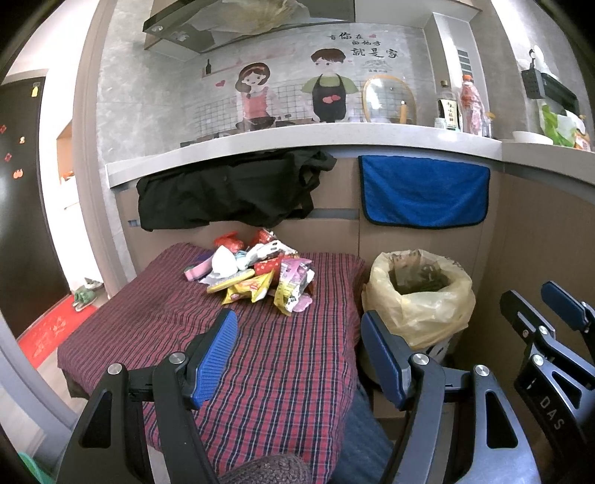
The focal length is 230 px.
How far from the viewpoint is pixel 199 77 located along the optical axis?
3.107 feet

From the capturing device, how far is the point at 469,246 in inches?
19.82

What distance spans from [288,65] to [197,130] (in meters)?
0.62

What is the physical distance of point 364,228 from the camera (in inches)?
22.03

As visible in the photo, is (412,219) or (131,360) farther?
(412,219)

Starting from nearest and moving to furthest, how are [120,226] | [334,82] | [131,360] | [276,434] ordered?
[276,434], [131,360], [120,226], [334,82]

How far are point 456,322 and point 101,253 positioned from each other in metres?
1.20

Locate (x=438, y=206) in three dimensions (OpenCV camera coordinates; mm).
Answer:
(344, -110, 478)

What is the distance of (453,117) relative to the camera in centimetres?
59.2

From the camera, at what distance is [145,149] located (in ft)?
2.76

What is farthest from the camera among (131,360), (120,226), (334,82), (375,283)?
(334,82)

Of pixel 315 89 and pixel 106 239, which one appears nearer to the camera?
pixel 106 239

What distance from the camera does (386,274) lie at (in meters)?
0.47

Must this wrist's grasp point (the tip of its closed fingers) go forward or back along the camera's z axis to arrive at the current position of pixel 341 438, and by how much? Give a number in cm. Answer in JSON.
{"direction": "forward", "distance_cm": 7.8}

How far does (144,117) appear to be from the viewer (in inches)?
30.62

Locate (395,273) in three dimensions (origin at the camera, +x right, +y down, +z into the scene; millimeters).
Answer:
(237, 54, 520)

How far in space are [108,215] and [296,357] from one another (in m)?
0.91

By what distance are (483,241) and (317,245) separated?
1.592 feet

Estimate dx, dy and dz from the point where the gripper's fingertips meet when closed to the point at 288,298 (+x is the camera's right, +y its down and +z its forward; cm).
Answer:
(-1.5, 4.4, 24.6)

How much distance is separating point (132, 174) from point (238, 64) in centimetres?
81.5

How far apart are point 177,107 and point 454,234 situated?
4.692ft

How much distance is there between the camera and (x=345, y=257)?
22.39 inches

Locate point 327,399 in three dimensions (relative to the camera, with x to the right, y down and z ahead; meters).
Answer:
(0.036, 0.180, 0.234)

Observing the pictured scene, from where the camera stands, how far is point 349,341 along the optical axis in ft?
1.11

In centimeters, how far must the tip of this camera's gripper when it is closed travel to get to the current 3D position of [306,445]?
17.8

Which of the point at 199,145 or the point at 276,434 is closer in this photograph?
the point at 276,434

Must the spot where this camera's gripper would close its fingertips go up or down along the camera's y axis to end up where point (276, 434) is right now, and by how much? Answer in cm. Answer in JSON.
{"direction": "down", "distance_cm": 16.7}
